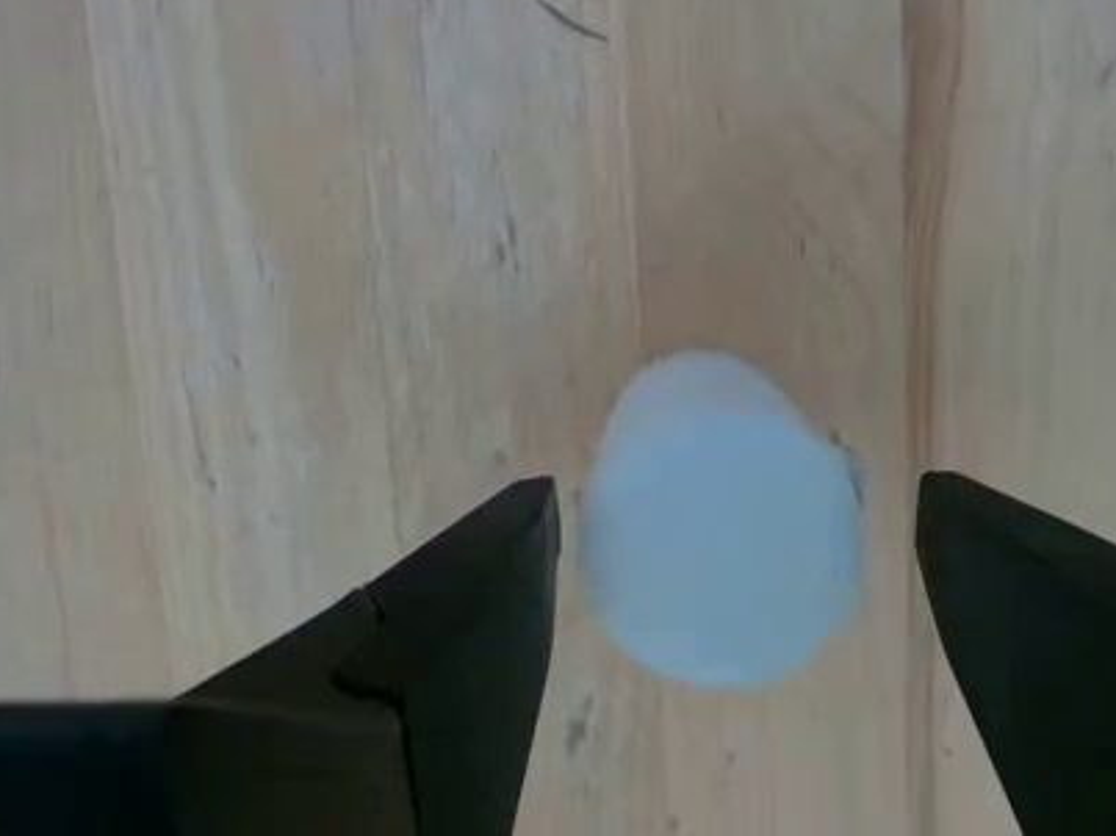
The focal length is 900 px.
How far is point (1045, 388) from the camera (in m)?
0.16
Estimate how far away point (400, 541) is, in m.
0.17
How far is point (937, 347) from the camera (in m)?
0.16
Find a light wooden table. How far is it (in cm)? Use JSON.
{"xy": [181, 170], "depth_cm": 15.6}
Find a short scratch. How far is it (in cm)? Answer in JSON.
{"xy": [569, 20], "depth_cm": 15.0}
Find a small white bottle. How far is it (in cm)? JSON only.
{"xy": [724, 519], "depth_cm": 9.7}
